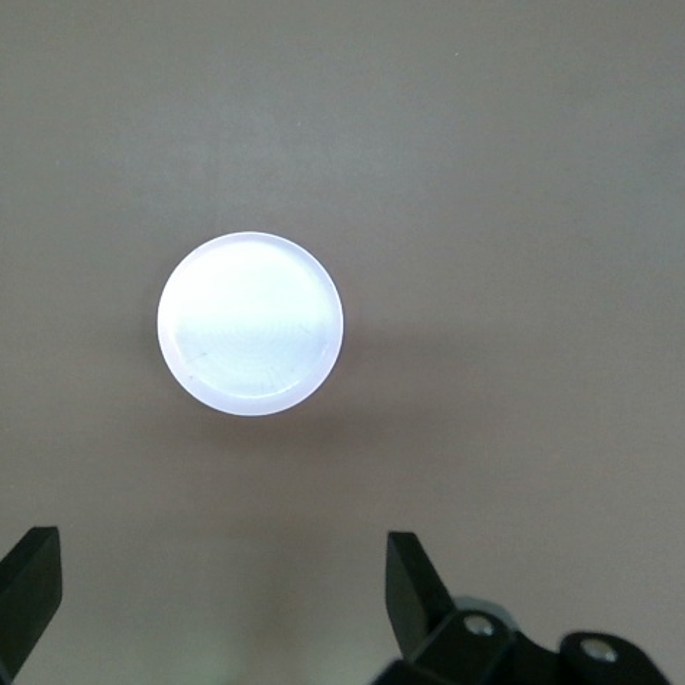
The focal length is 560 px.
Am I, at my fingertips, closer than 80 centimetres to the pale plate near (x=250, y=325)? Return a boolean. Answer: True
